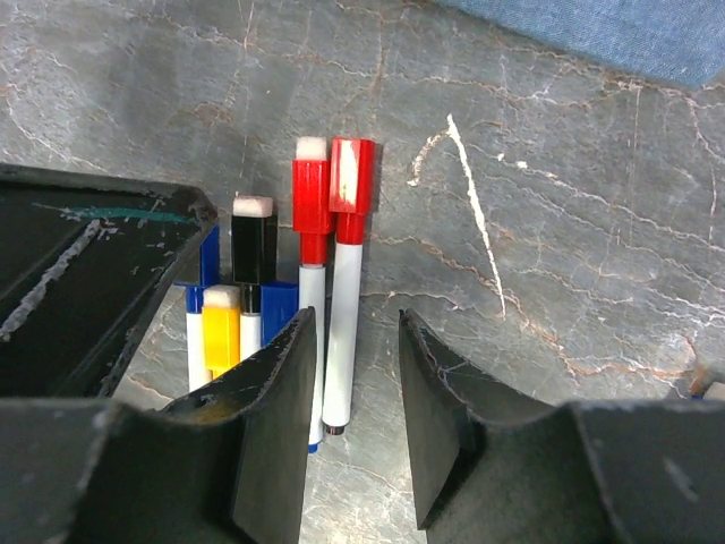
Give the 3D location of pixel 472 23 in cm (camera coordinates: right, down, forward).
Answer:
(3.4, -7.7, 13.6)

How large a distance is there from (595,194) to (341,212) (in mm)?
80

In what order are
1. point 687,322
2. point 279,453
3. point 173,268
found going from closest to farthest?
1. point 279,453
2. point 173,268
3. point 687,322

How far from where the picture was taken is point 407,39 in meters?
0.140

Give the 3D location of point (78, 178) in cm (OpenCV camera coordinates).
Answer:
(-6.2, -2.1, 9.6)

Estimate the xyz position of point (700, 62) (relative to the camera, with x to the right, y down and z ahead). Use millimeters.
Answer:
(83, -52, 108)

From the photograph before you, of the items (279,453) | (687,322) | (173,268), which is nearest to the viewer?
(279,453)

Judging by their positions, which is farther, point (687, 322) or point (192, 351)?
point (192, 351)

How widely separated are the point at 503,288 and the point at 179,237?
102 millimetres

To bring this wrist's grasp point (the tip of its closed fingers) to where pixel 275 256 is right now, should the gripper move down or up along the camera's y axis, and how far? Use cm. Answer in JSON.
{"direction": "up", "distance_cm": 2.3}

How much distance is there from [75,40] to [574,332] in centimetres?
20.8

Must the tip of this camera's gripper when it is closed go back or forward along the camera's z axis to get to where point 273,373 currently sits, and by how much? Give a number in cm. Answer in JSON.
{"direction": "back", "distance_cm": 5.9}

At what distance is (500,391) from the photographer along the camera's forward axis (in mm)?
82

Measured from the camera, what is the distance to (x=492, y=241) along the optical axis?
0.479 ft

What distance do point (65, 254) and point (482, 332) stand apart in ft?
0.401

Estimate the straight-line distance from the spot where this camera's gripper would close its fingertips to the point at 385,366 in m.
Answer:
0.023

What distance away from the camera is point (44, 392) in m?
0.088

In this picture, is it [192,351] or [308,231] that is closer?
[308,231]

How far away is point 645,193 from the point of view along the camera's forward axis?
134 millimetres

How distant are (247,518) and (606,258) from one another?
127mm

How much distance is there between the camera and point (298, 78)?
0.150 metres

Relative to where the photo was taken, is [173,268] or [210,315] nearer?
[173,268]

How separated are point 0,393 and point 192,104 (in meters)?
0.114

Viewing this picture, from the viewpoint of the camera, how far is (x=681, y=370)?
0.462ft

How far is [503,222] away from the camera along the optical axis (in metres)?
0.144

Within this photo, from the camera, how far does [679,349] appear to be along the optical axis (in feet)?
0.458

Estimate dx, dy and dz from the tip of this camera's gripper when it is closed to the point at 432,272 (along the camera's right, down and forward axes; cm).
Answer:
(2.6, -1.7, 0.2)
